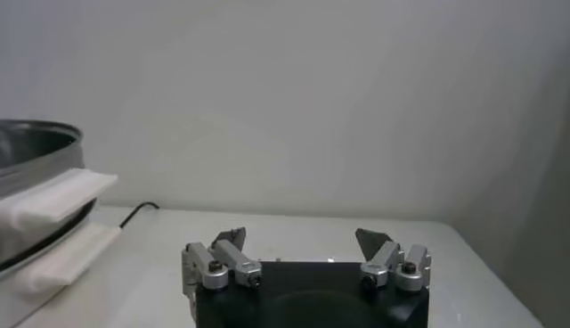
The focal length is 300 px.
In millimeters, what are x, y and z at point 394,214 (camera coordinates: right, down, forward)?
(220, 96, 607)

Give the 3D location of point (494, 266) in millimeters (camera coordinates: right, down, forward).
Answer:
(459, 221, 651)

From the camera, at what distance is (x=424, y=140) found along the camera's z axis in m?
0.553

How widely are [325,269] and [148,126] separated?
0.509 meters

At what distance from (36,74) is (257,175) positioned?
17.70 inches

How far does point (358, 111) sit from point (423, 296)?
1.416 feet

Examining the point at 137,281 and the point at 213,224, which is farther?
the point at 213,224

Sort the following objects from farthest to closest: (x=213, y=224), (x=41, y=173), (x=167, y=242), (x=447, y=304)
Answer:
(x=213, y=224), (x=167, y=242), (x=447, y=304), (x=41, y=173)

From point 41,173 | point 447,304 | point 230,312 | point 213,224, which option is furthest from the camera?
point 213,224

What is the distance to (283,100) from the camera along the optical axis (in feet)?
1.733

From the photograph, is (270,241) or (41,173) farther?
(270,241)

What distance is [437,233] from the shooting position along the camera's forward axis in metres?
0.546

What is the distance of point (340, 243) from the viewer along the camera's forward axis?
512 millimetres

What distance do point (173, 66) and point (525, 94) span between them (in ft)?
2.055

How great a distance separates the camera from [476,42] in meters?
0.491

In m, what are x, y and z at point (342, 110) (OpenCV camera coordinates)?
(0.098, -0.102, 0.534)

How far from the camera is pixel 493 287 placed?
1.380 feet

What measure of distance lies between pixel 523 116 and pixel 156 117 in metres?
0.677

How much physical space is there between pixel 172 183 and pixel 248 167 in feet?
0.535

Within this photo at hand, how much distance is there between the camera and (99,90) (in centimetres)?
54.2

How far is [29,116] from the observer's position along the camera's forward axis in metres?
0.569

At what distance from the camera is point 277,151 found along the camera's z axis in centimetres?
56.7

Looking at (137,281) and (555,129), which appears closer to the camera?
(137,281)
